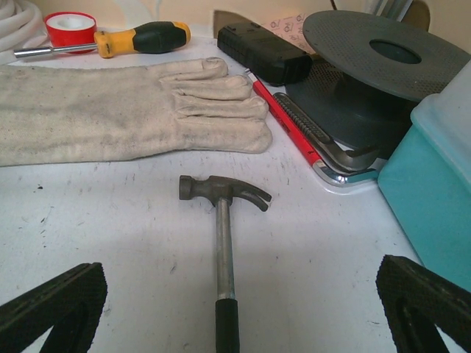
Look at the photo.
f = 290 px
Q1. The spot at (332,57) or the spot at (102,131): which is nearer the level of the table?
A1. The spot at (102,131)

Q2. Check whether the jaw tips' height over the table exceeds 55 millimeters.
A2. Yes

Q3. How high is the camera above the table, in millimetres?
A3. Approx. 168 millimeters

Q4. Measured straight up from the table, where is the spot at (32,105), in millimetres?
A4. Approx. 16 millimeters

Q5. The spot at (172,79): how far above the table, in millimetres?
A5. Approx. 18 millimeters

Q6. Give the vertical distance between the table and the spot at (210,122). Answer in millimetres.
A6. Approx. 22 millimeters

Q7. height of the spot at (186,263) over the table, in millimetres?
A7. Approx. 0 millimeters

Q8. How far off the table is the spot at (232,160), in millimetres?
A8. Approx. 0 millimeters

